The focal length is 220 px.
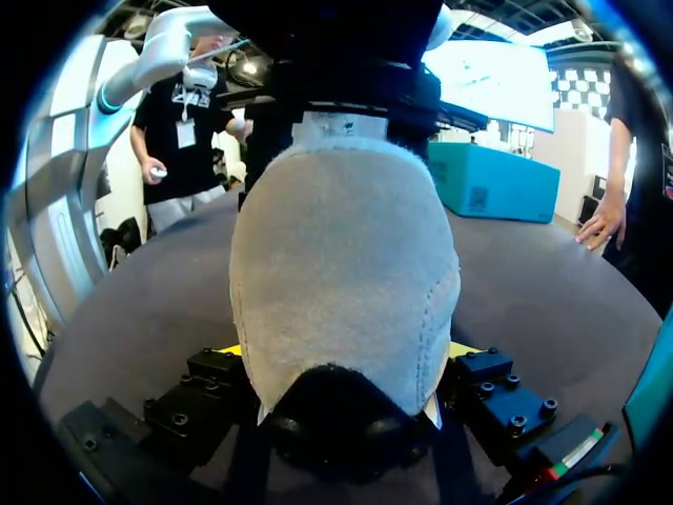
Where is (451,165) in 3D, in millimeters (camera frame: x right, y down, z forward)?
(203, -188, 387)

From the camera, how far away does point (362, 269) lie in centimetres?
5.2

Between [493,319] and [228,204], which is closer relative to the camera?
[493,319]

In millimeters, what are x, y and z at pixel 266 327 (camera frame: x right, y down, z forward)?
(-23, 19, 55)

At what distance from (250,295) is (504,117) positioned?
1.65 meters

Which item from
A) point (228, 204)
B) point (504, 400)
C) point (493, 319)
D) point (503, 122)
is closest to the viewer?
point (504, 400)

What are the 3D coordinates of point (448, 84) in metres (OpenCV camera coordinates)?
(0.695, -1.244, 1.105)

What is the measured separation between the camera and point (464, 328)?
0.15 metres

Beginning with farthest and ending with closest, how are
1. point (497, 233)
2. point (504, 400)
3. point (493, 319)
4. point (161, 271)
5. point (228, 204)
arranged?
1. point (228, 204)
2. point (497, 233)
3. point (161, 271)
4. point (493, 319)
5. point (504, 400)

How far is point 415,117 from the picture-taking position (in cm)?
7.2

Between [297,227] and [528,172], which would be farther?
[528,172]

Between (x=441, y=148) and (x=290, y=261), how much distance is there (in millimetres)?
496

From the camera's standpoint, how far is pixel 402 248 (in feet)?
0.17

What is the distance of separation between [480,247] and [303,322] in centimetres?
28.9

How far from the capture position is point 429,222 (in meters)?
0.06

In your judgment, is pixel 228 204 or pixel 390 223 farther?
pixel 228 204

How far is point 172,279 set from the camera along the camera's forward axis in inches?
8.14

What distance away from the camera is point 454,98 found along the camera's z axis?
3.715 ft

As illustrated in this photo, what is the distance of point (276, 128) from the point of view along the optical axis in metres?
0.08

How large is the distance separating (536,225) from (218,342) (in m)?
0.58

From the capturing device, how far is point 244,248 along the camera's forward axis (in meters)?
0.06

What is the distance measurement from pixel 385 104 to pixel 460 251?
0.23 m
